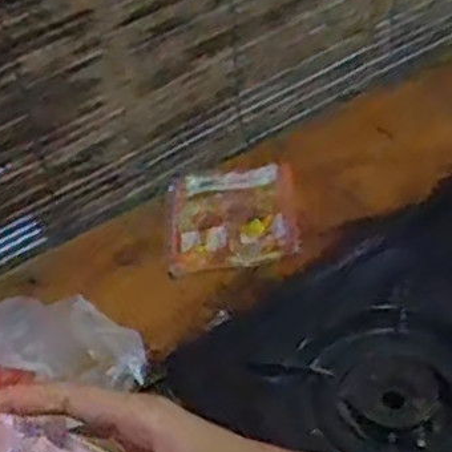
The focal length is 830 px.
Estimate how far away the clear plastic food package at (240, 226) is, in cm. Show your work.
Edge pixels: (168, 220), (296, 220)
Actual size ~ 13.4 cm
Apparent size = 296 - 168 = 128 px
Distance from the camera = focal length * actual size / apparent size = 830 * 13.4 / 128 = 86.9 cm
